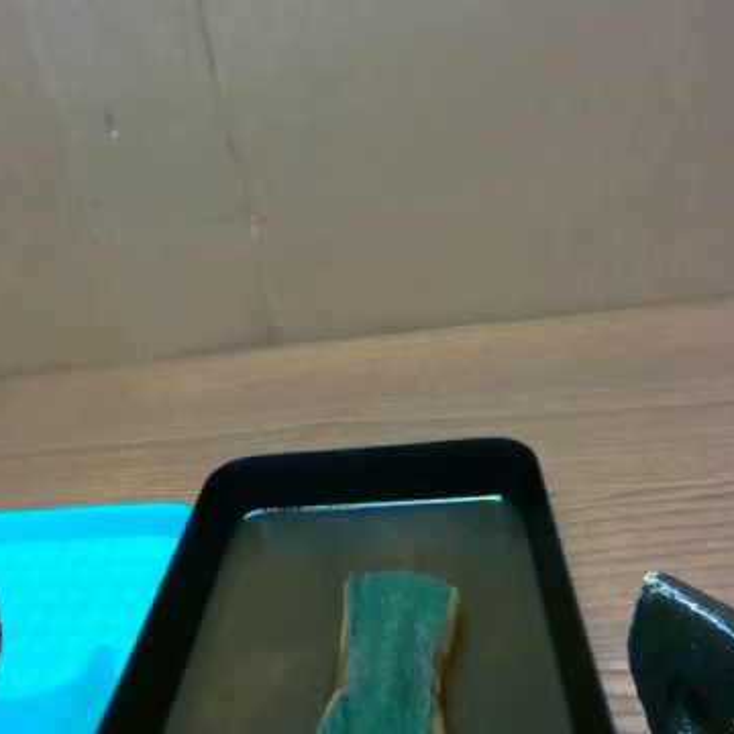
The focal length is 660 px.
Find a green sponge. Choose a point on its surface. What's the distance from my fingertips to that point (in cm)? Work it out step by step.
Where the fingertips would meet: pixel (308, 607), depth ≈ 9.5 cm
Green sponge: pixel (400, 602), depth ≈ 29.1 cm
Forward = object depth − fingertip depth = 29.1 − 9.5 = 19.6 cm
Right of the fingertips ≈ 4.0 cm
Down from the fingertips ≈ 7.0 cm
Total distance = √(forward² + right² + down²) = √(19.6² + 4.0² + 7.0²) = 21.2 cm
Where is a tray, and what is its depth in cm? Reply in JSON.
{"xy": [431, 508], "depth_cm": 38.7}
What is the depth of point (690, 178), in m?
0.550
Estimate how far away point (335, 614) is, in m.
0.330
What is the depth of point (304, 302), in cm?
64.2
